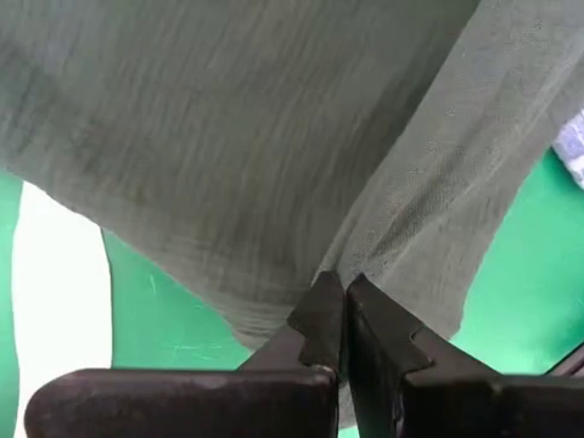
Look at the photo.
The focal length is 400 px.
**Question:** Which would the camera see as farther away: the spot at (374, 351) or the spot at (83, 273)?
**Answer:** the spot at (83, 273)

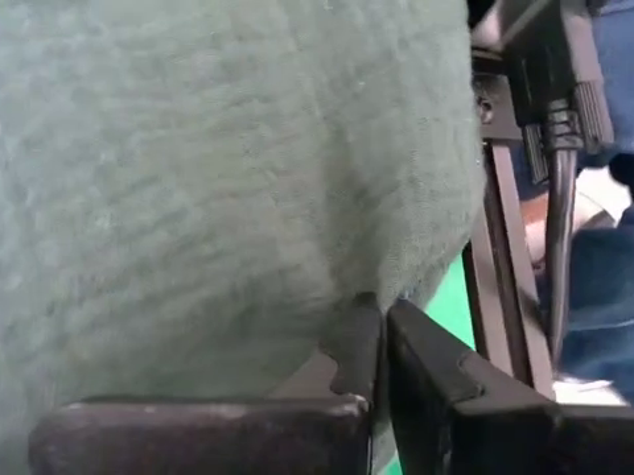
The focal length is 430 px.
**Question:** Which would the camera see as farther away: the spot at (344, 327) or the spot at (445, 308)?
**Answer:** the spot at (445, 308)

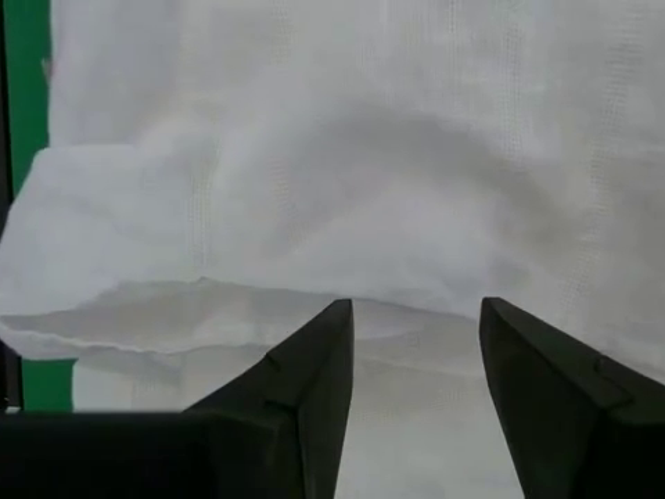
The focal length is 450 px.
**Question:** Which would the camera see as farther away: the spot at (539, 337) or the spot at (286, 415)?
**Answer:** the spot at (539, 337)

